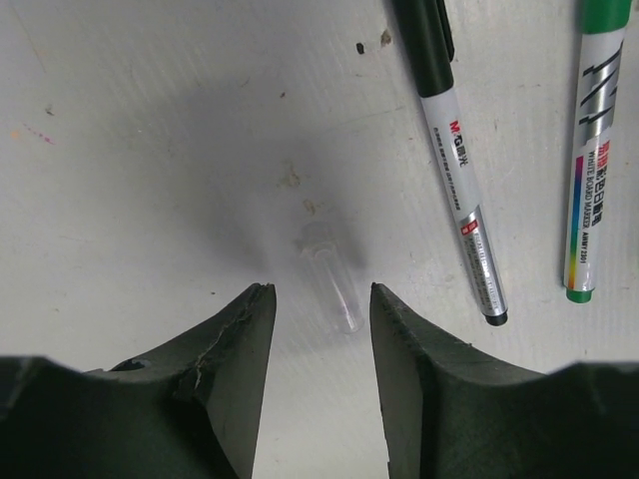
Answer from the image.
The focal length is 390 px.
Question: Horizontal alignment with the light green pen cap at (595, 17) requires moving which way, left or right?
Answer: right

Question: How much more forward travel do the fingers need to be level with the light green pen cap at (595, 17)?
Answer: 3.5 cm

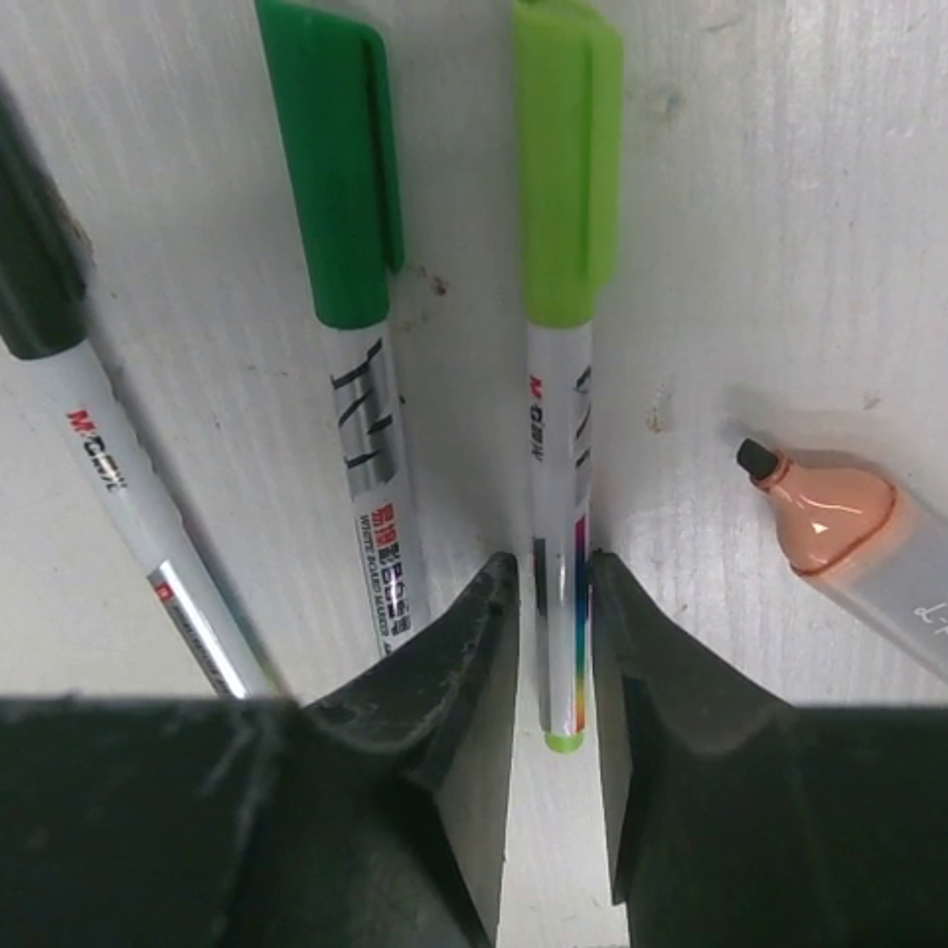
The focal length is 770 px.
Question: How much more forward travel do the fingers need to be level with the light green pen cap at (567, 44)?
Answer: 1.8 cm

